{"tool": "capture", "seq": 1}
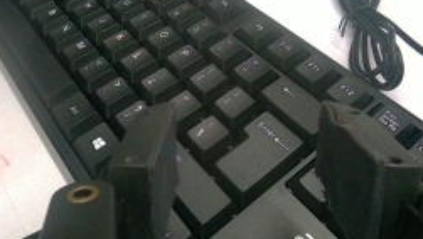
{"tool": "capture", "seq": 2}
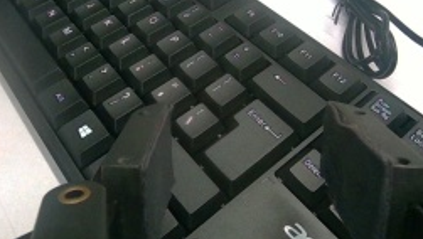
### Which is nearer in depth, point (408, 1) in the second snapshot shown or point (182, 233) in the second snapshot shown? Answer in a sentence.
Between point (182, 233) in the second snapshot shown and point (408, 1) in the second snapshot shown, the nearer to the camera turns out to be point (182, 233) in the second snapshot shown.

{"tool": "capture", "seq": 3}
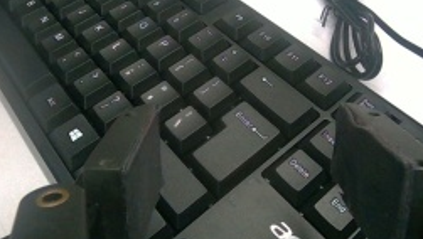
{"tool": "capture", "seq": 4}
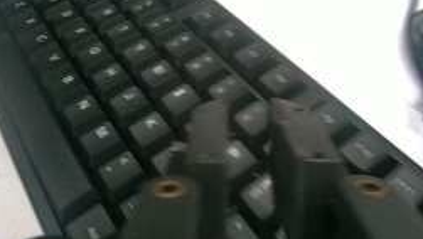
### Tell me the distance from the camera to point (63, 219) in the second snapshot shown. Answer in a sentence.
Point (63, 219) in the second snapshot shown appears at a camera distance of 6.3 cm.

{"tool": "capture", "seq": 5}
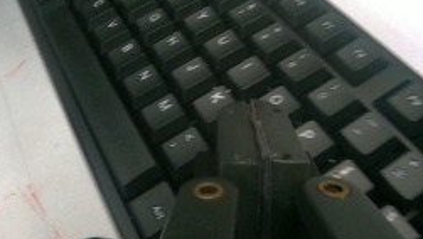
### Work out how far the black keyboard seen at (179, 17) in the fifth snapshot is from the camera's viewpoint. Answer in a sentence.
The black keyboard seen at (179, 17) in the fifth snapshot lies at roughly 17.3 cm from the camera.

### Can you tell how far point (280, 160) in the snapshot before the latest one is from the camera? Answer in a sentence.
The depth of point (280, 160) in the snapshot before the latest one is 9.0 cm.

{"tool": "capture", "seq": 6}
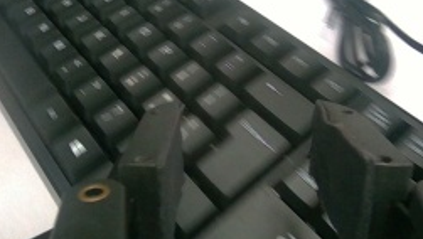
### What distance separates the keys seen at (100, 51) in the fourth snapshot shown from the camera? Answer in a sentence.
The camera's distance to the keys seen at (100, 51) in the fourth snapshot shown comes out to 18.4 cm.

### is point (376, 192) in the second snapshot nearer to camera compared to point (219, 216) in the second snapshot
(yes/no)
Yes.

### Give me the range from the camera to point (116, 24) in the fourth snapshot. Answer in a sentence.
The range from the camera to point (116, 24) in the fourth snapshot is 19.6 cm.

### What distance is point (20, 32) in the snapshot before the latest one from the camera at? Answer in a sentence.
The camera sees point (20, 32) in the snapshot before the latest one at a depth of 20.9 cm.

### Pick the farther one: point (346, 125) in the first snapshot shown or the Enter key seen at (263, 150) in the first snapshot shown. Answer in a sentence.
Comparing the Enter key seen at (263, 150) in the first snapshot shown and point (346, 125) in the first snapshot shown, the more distant object is the Enter key seen at (263, 150) in the first snapshot shown.

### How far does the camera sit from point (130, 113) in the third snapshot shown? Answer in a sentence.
The camera's distance to point (130, 113) in the third snapshot shown comes out to 9.3 cm.

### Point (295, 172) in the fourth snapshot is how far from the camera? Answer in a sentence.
In camera coordinates, point (295, 172) in the fourth snapshot has a depth of 7.8 cm.

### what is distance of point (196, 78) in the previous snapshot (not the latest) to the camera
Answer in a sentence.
The camera depth at point (196, 78) in the previous snapshot (not the latest) is 15.2 cm.

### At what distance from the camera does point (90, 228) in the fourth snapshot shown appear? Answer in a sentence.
Relative to the camera, point (90, 228) in the fourth snapshot shown sits at a depth of 13.2 cm.

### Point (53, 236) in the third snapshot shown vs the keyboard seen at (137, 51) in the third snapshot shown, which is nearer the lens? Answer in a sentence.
Of point (53, 236) in the third snapshot shown and the keyboard seen at (137, 51) in the third snapshot shown, the shallower in depth is point (53, 236) in the third snapshot shown.

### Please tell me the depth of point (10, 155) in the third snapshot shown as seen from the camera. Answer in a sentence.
Point (10, 155) in the third snapshot shown is at a depth of 17.2 cm.

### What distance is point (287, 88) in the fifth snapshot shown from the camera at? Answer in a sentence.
The z-distance from the camera to point (287, 88) in the fifth snapshot shown is 14.7 cm.

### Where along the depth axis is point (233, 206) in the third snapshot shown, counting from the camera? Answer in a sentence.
The camera is separated from point (233, 206) in the third snapshot shown by 13.5 cm.

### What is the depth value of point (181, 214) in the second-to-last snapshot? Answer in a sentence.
The range from the camera to point (181, 214) in the second-to-last snapshot is 6.5 cm.

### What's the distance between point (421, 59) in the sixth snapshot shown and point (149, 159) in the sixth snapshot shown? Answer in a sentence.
The 3D distance between point (421, 59) in the sixth snapshot shown and point (149, 159) in the sixth snapshot shown comes to 17.3 cm.

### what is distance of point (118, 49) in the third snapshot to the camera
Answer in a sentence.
The depth of point (118, 49) in the third snapshot is 18.0 cm.

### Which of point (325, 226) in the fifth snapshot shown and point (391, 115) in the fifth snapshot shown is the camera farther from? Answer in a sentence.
Of the two, point (325, 226) in the fifth snapshot shown and point (391, 115) in the fifth snapshot shown, the farther is point (391, 115) in the fifth snapshot shown.

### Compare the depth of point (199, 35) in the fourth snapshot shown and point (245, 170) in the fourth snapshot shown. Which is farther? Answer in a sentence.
Between point (199, 35) in the fourth snapshot shown and point (245, 170) in the fourth snapshot shown, the more distant from the lens is point (199, 35) in the fourth snapshot shown.

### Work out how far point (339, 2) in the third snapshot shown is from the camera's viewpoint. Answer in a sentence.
Point (339, 2) in the third snapshot shown is at a depth of 21.0 cm.

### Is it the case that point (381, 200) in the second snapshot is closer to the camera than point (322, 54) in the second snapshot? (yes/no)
Yes.

